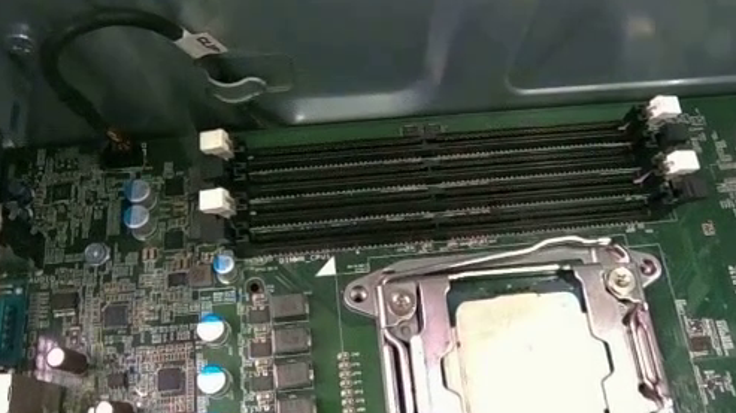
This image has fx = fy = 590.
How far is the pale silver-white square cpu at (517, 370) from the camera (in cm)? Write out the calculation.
Physical span ≈ 4.9 cm
Opposite edges: (446, 378), (608, 361)
Span in the image = √((608 - 446)² + (378 - 361)²) = 163 px
Distance = focal length × physical span / span in the image = 590 × 4.9 / 163 = 17.7 cm
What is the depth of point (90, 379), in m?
0.18
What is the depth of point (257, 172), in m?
0.20
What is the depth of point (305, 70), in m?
0.19
